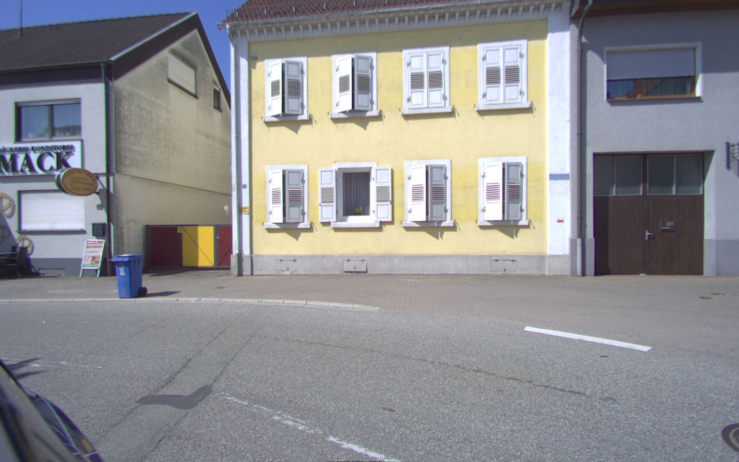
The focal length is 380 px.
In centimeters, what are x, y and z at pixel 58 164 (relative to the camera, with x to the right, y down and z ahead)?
(-946, -197, 1189)

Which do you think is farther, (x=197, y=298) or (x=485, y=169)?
(x=485, y=169)

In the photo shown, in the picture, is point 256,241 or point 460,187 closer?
point 460,187

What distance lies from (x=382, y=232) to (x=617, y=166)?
653 cm

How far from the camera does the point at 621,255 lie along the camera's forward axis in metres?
10.2

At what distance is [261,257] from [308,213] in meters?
1.93

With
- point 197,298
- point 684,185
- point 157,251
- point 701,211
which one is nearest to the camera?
point 197,298

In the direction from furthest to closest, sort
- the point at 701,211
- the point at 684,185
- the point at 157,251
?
the point at 157,251, the point at 684,185, the point at 701,211

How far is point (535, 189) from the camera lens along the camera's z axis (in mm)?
10338

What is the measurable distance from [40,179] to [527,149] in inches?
588

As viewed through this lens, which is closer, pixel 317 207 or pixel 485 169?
pixel 485 169

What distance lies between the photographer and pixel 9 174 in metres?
12.4

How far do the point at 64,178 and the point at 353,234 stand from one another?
27.0ft

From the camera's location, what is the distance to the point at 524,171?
10339 mm

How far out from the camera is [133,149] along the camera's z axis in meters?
12.7

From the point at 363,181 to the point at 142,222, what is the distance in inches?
309

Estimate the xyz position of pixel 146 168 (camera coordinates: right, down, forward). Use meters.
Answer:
(-7.55, -2.08, 13.32)

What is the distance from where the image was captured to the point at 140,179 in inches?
512

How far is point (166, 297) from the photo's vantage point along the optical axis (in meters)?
8.76

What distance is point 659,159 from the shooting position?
33.4 feet

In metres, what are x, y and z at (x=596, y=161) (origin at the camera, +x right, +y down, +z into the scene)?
(6.13, -1.76, 10.14)

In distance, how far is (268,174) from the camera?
1138 cm

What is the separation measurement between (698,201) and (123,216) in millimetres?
16589
